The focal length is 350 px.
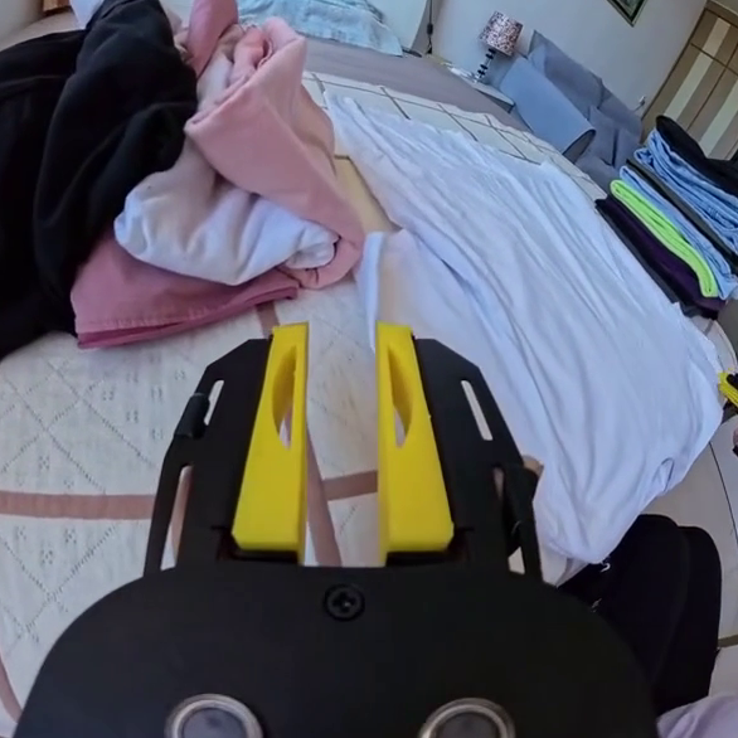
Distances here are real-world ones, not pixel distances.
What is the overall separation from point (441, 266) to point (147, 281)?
223 millimetres

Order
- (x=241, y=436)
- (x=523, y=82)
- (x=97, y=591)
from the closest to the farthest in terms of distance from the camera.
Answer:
(x=241, y=436) → (x=97, y=591) → (x=523, y=82)

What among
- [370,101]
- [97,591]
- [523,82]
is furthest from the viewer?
[523,82]

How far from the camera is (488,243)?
1.165ft

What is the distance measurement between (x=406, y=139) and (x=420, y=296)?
0.359m

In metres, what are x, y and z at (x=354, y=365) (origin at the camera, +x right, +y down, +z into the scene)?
(-0.008, -0.002, 0.208)

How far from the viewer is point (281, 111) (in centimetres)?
13.8

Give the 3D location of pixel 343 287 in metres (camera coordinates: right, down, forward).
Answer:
(-0.018, -0.056, 0.241)

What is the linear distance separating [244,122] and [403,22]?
1.965m

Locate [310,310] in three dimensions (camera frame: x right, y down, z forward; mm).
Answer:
(-37, -37, 218)

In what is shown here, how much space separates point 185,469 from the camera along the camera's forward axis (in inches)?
2.88

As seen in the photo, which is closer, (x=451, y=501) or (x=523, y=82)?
(x=451, y=501)

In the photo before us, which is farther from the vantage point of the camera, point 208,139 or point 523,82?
point 523,82

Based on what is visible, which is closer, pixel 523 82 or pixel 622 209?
pixel 622 209

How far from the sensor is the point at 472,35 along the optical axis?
1378 mm

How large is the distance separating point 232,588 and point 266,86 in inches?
6.69

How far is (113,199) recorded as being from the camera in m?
0.115

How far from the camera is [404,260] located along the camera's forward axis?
27.6 cm

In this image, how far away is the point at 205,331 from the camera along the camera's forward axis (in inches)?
7.18

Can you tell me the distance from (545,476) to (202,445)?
0.711 feet

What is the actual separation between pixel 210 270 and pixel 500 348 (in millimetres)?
206

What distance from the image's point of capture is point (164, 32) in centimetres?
10.8

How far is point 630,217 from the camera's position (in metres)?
0.599
